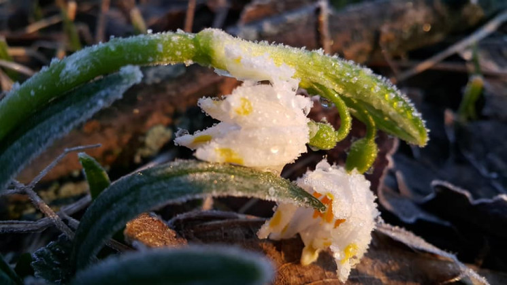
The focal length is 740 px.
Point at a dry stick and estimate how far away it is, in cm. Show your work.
Pixel: (41, 202)
Edge pixels: (46, 216), (66, 148)
Apparent size = sqrt((66 - 46)**2 + (216 - 148)**2) = 71 px
Actual size ~ 1.1 cm
Depth = focal length * actual size / apparent size = 740 * 1.1 / 71 = 11.5 cm
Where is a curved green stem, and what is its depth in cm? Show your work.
Pixel: (363, 145)
Edge pixels: (361, 173), (365, 109)
Apparent size = sqrt((365 - 361)**2 + (173 - 109)**2) = 64 px
Actual size ~ 1.0 cm
Depth = focal length * actual size / apparent size = 740 * 1.0 / 64 = 11.6 cm
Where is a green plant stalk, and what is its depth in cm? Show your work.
Pixel: (471, 98)
Edge pixels: (463, 121), (478, 75)
Apparent size = sqrt((478 - 463)**2 + (121 - 75)**2) = 48 px
Actual size ~ 1.2 cm
Depth = focal length * actual size / apparent size = 740 * 1.2 / 48 = 18.5 cm
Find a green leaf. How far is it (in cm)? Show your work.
Pixel: (175, 191)
Edge pixels: (82, 220), (302, 189)
Apparent size = sqrt((302 - 82)**2 + (220 - 189)**2) = 222 px
Actual size ~ 3.2 cm
Depth = focal length * actual size / apparent size = 740 * 3.2 / 222 = 10.7 cm
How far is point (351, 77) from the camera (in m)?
0.117
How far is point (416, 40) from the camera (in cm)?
21.8
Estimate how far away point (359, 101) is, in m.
0.120
